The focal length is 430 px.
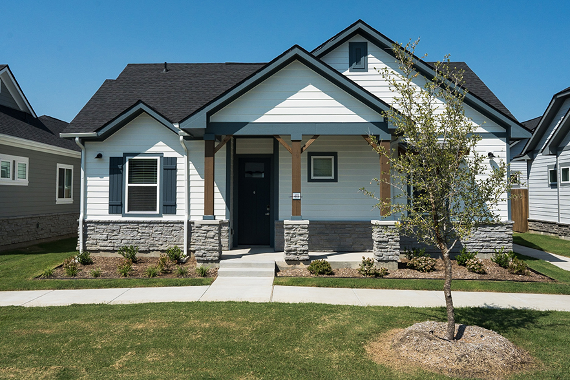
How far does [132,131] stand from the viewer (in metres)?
12.7

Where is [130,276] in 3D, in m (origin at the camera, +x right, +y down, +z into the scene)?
(-3.76, 2.09, 10.48)

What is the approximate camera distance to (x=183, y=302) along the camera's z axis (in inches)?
324

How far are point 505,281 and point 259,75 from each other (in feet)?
25.4

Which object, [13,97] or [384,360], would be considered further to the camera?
[13,97]

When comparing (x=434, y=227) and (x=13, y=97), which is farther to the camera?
(x=13, y=97)

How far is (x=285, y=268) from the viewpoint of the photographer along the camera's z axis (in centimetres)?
1097

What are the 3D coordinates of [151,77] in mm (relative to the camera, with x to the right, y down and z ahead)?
(-5039, -4239, 15859)

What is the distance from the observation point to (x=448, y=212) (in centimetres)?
606

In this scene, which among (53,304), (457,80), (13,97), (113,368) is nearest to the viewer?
(113,368)

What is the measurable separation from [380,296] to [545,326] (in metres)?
2.83

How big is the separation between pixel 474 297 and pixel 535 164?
1440 centimetres

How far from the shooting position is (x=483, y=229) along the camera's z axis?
12290mm

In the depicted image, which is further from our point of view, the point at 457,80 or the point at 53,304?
the point at 53,304

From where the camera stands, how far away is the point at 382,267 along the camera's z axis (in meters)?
10.7

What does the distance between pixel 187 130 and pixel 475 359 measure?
337 inches

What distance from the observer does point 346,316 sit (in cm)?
732

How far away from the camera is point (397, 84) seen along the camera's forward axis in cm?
619

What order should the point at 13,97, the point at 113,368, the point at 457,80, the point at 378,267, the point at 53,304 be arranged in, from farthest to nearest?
the point at 13,97
the point at 378,267
the point at 53,304
the point at 457,80
the point at 113,368

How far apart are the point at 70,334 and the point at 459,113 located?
21.4ft

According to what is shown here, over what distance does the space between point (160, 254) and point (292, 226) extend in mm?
4257

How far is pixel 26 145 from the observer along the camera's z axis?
14804mm

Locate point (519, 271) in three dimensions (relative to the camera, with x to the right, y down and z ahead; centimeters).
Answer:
(576, 199, 1079)
